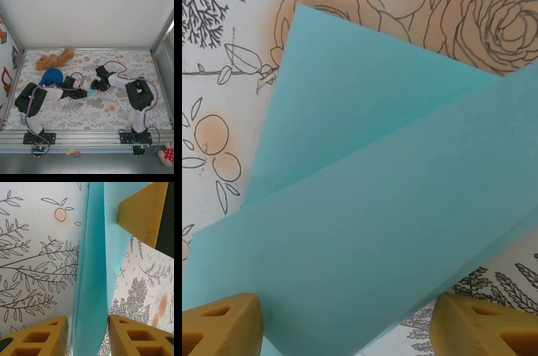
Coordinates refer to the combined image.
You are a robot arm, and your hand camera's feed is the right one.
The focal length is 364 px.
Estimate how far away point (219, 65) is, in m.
0.097
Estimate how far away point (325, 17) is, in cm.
8.3
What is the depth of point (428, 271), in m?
0.080
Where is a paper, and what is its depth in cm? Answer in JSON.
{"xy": [404, 235], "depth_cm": 8.0}
